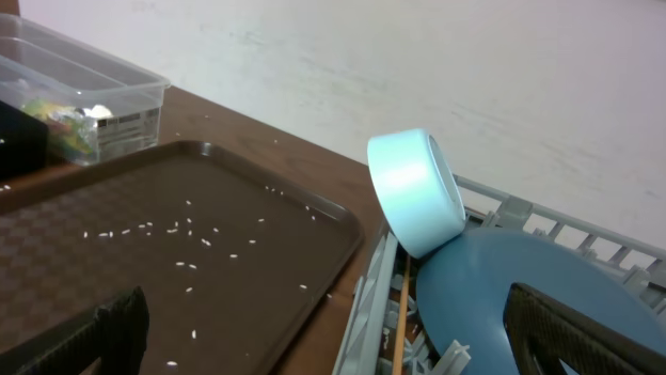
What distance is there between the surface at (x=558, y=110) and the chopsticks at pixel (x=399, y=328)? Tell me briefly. Looks like 17 in.
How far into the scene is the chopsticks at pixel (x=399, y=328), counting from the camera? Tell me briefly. Its depth is about 12 in.
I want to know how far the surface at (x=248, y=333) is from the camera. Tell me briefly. Estimated at 11 in.
